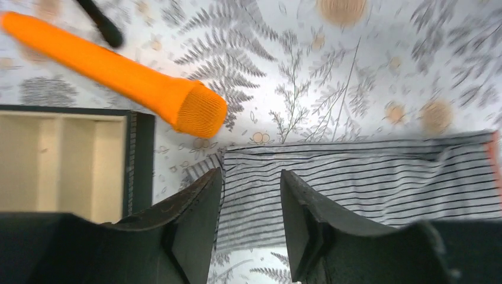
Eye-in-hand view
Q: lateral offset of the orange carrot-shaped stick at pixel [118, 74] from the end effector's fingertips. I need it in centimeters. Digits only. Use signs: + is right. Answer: -11.6
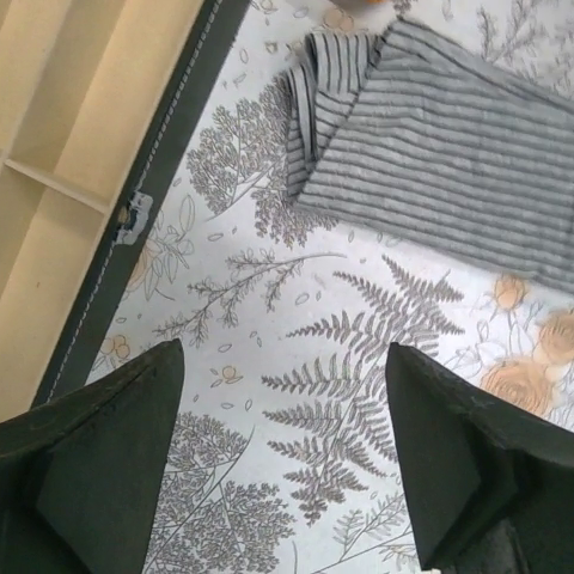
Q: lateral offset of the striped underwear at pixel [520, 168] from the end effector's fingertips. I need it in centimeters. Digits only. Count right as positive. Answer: +12.7
